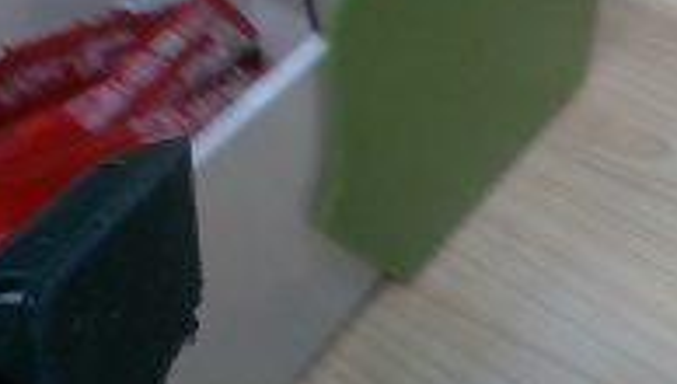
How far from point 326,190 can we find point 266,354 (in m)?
0.05

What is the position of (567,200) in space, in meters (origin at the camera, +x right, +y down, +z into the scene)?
(0.081, 0.003, 0.262)

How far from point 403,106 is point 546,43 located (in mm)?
85

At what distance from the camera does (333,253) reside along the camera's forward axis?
0.21 metres

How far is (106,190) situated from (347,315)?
0.533 ft

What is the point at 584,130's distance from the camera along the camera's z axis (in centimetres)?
28.1

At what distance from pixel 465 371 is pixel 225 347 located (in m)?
0.08

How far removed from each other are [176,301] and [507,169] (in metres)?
0.20

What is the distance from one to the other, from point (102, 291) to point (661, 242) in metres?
0.22

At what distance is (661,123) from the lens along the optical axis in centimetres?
27.9

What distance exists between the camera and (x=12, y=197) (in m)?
0.18

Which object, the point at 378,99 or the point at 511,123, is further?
the point at 511,123

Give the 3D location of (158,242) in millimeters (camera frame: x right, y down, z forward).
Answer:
(-19, 5, 83)

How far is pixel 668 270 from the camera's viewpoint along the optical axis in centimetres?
24.1

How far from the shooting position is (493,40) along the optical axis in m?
0.21

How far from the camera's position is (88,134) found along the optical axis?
19.8 centimetres

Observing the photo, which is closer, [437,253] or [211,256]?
[211,256]

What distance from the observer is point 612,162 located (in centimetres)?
27.1

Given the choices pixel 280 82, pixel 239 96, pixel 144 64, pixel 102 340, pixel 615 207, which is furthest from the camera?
pixel 615 207

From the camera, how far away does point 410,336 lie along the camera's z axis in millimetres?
239

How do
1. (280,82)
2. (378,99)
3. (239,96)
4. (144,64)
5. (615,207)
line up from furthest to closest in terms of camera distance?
(615,207), (239,96), (144,64), (378,99), (280,82)

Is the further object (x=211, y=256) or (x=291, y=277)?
(x=291, y=277)

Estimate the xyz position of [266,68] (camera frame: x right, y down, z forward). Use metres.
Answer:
(-0.023, -0.042, 0.258)
